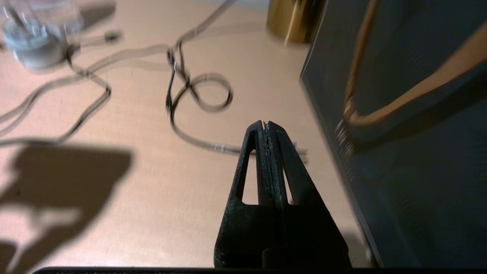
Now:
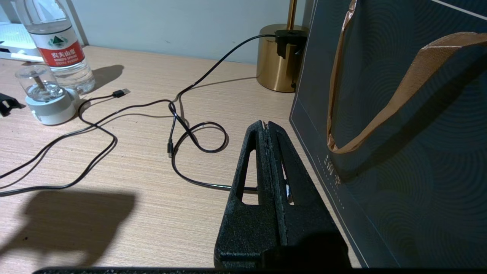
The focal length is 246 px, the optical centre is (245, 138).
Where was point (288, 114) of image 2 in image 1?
[300, 69]
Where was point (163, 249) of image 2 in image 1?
[161, 210]
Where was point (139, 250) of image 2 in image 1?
[136, 210]
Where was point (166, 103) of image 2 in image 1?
[165, 50]
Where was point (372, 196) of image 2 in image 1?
[388, 171]
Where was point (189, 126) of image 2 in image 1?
[190, 78]
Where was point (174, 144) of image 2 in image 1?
[173, 99]
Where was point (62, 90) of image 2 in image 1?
[45, 28]
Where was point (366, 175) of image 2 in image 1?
[385, 148]
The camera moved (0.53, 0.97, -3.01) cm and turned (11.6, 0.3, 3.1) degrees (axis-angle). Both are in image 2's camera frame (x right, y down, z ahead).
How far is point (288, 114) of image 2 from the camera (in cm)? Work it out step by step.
Match in image 1: (300, 69)
Lens distortion: small
Corrected for the turn = (300, 69) rotated by (-11.6, -0.3, -3.1) degrees = (294, 118)
Parallax in x = 294 - 288 = 6 px, too small to triangulate
Depth: about 45.4 cm
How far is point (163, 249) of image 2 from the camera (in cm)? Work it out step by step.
Match in image 1: (161, 210)
Lens distortion: small
Corrected for the turn = (161, 210) rotated by (-11.6, -0.3, -3.1) degrees = (158, 274)
Parallax in y = 274 - 249 = 25 px
Pixels from centre = 274 - 138 = 136 px
Depth = (focal length * move down - pixels from centre * move ahead) / parallax = (246 * 0.97 - 136 * (-3.01)) / 25 = (238.62 - (-409.36)) / 25 = 647.98 / 25 = 25.9 cm
